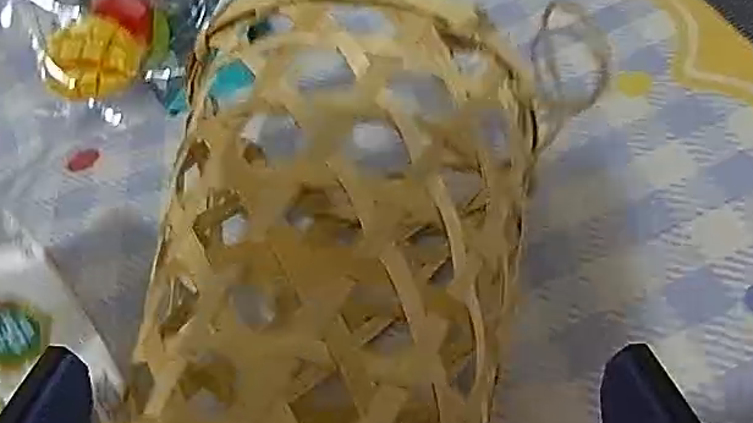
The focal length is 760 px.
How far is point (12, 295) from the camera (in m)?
0.15
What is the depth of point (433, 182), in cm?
13.7
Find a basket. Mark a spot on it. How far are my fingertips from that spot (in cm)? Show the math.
Where the fingertips would meet: pixel (348, 367), depth ~ 12.9 cm
Basket: pixel (303, 416), depth ~ 11.7 cm
Forward = object depth - fingertip depth = 11.7 - 12.9 = -1.2 cm
Right of the fingertips ~ -0.7 cm
Down from the fingertips ~ 0.5 cm
Straight-line distance = sqrt(forward**2 + right**2 + down**2) = sqrt((-1.2)**2 + (-0.7)**2 + 0.5**2) = 1.5 cm
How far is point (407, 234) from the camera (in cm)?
13.3
